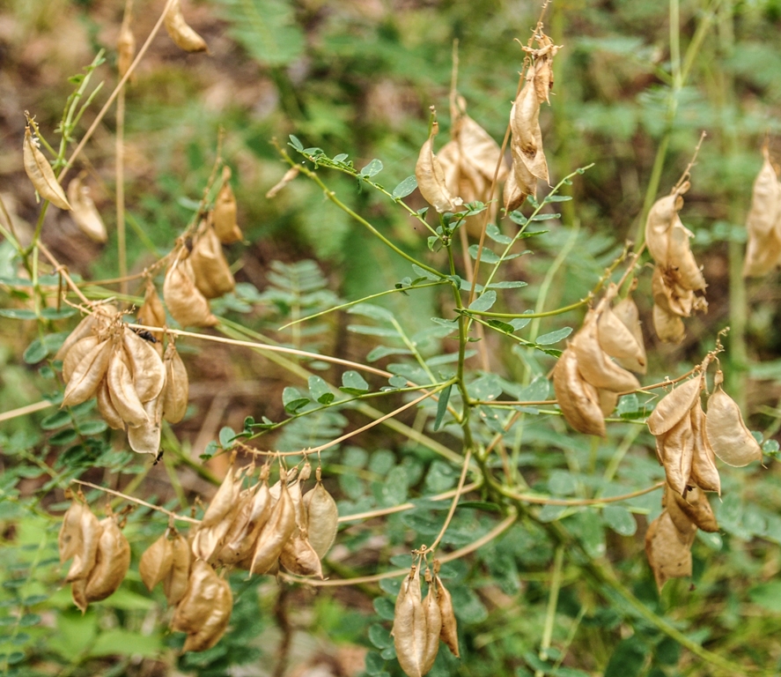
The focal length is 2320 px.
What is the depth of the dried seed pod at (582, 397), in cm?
64.5
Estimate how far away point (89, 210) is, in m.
0.732
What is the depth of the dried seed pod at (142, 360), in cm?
65.0
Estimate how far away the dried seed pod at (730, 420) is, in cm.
64.1
